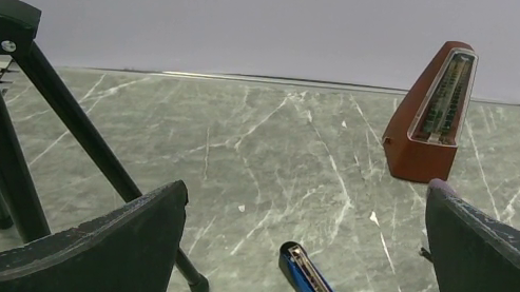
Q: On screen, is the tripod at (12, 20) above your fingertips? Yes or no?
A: Yes.
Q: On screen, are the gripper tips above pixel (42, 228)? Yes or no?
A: Yes.
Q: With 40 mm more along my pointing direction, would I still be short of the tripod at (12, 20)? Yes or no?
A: yes
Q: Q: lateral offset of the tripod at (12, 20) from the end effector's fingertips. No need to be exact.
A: Close to 14 cm to the left.
